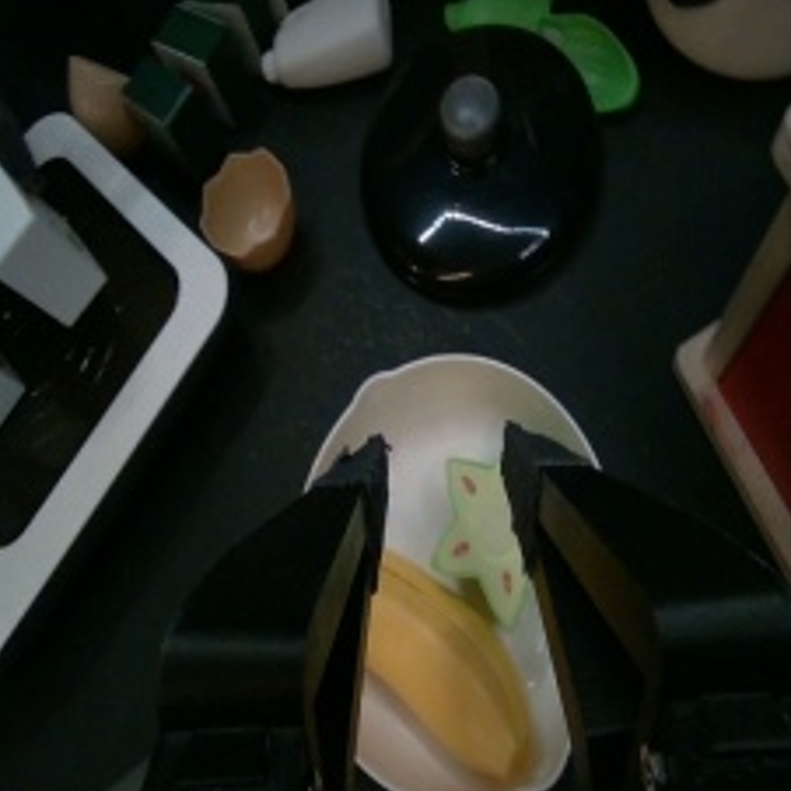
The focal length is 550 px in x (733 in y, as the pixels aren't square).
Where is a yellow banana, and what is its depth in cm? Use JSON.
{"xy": [442, 663], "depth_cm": 18.3}
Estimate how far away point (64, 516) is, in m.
0.21
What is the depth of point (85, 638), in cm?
22.7
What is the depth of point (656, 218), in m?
0.24
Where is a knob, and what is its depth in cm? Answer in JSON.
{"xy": [477, 155], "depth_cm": 23.8}
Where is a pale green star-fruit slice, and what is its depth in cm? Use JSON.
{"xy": [488, 547], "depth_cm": 19.4}
